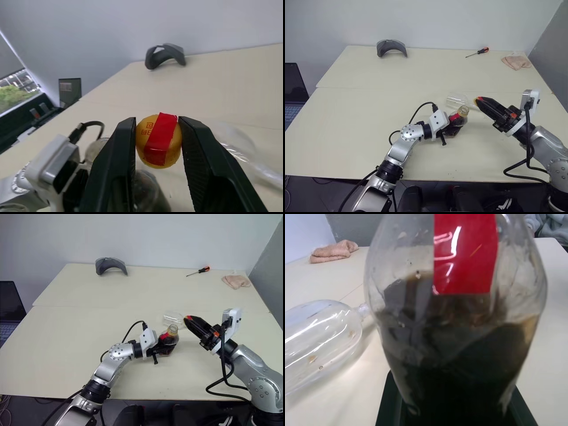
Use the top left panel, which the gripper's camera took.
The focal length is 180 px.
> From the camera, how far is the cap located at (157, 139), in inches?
3.5 in.
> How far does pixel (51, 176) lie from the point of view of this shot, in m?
0.156 m.
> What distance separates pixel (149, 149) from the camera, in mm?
87 mm.
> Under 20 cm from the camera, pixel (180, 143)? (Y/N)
Y.
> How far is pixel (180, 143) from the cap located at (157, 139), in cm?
1.2 cm.
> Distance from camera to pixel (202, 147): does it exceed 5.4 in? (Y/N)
N.
